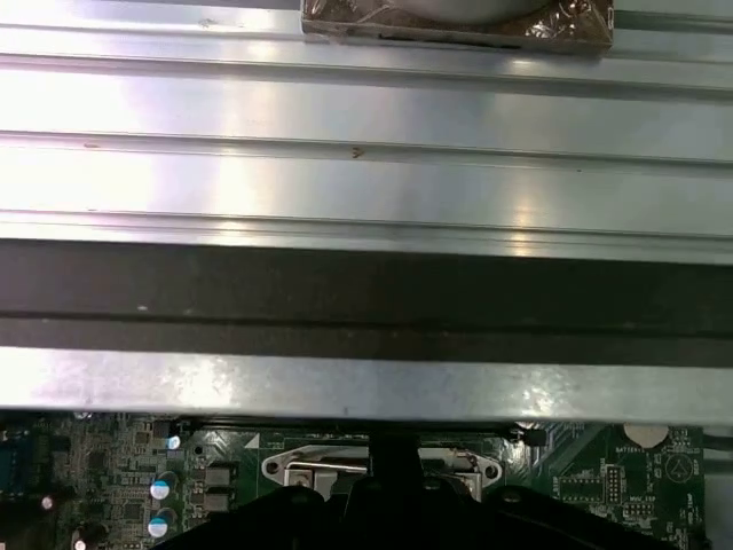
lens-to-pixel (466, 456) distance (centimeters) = 19.3
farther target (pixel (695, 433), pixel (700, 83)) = pixel (700, 83)
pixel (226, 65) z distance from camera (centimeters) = 23.3
